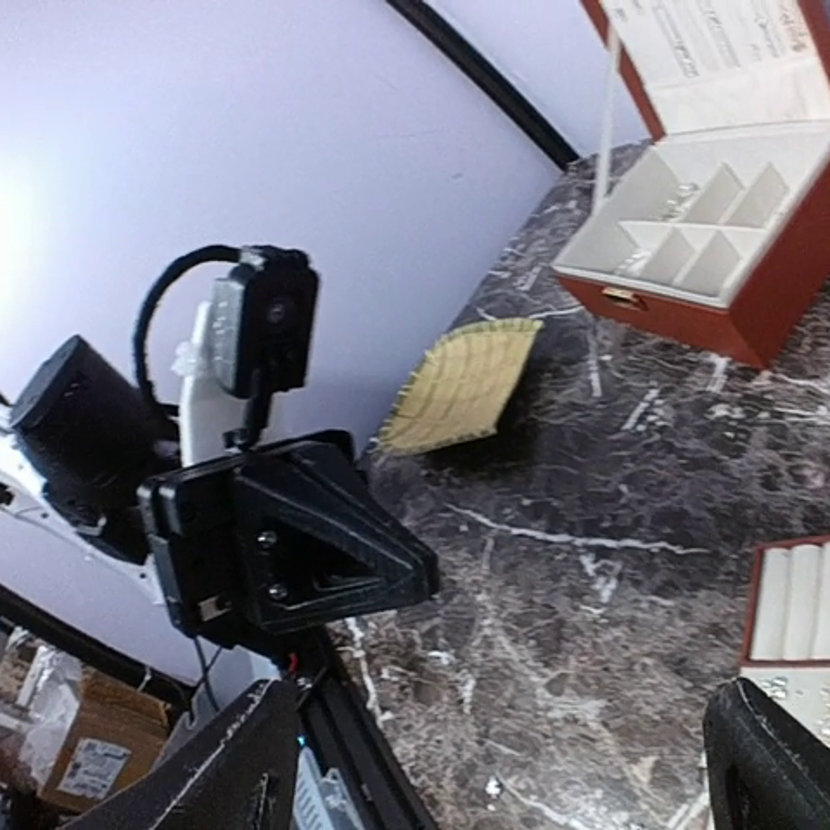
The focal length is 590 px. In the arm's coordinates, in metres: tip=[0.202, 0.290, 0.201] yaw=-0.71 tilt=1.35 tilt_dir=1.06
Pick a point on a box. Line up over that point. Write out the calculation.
Box: pixel (709, 251)
Where the gripper would land: (812, 795)
Error right in the image ≈ 0.060 m (measured parallel to the ground, though from here the point appears left of the landing spot)
Error up in the image ≈ 0.355 m
Image right, in the arm's axes = (cos(yaw), sin(yaw)) = (cos(-0.71), sin(-0.71)) = (0.758, -0.652)
Image up, in the arm's axes = (-sin(yaw), cos(yaw)) = (0.652, 0.758)
Move = error right × image right + error up × image up = 0.060 × (0.758, -0.652) + 0.355 × (0.652, 0.758) = (0.277, 0.230) m
New position = tip + move = (0.202, 0.290) + (0.277, 0.230) = (0.479, 0.520) m
Length of the move = √(0.277² + 0.230²) = 0.360 m
Lined up before the move (within 0.02 m)? 0.360 ≥ 0.02, so no
